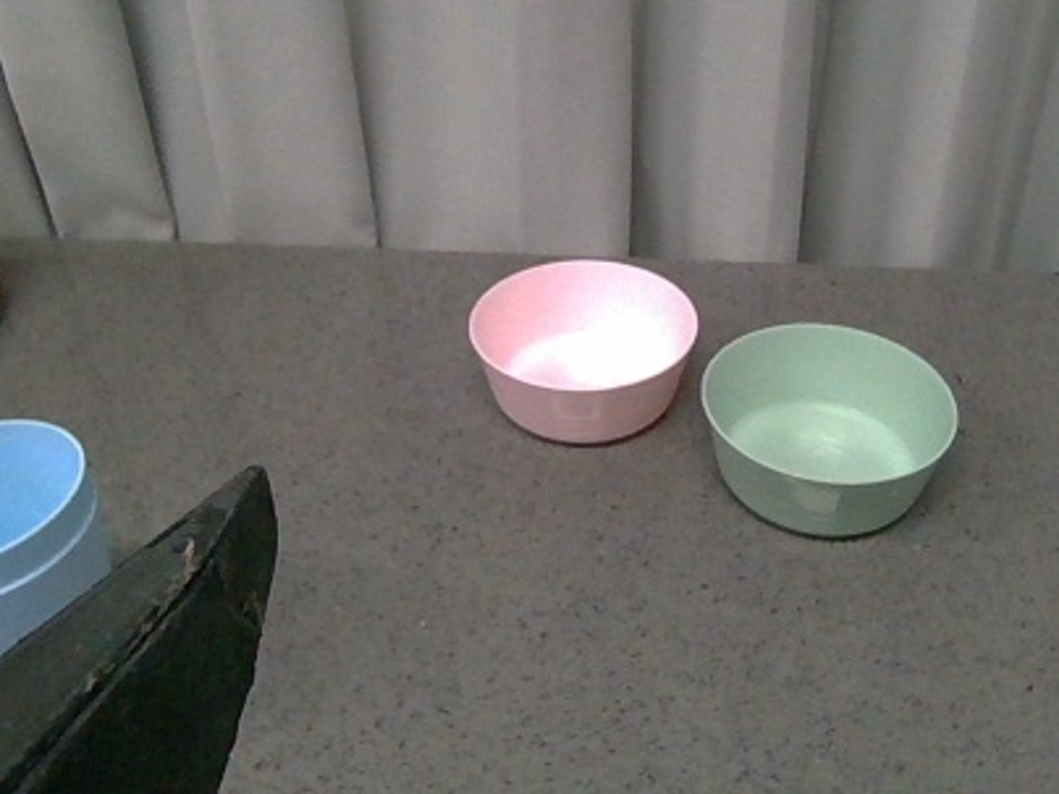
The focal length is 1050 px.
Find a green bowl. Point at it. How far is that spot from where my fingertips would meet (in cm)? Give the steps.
Where the fingertips would meet: at (679, 496), depth ≈ 10.0 cm
Green bowl: at (832, 417), depth ≈ 54.4 cm
Ahead = object depth - fingertip depth = 54.4 - 10.0 = 44.4 cm
Right of the fingertips ≈ 11.5 cm
Down from the fingertips ≈ 5.9 cm
Straight-line distance = √(ahead² + right² + down²) = √(44.4² + 11.5² + 5.9²) = 46.2 cm
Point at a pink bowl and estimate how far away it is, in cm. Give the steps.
Pixel: (580, 341)
Opposite edges: (475, 351), (688, 351)
Size in pixels = 688 - 475 = 213 px
True size ≈ 11.3 cm
Distance = focal length · true size / size in pixels = 1050 · 11.3 / 213 = 55.7 cm
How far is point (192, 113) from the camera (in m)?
0.676
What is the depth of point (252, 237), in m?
0.720
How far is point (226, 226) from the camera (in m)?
0.720
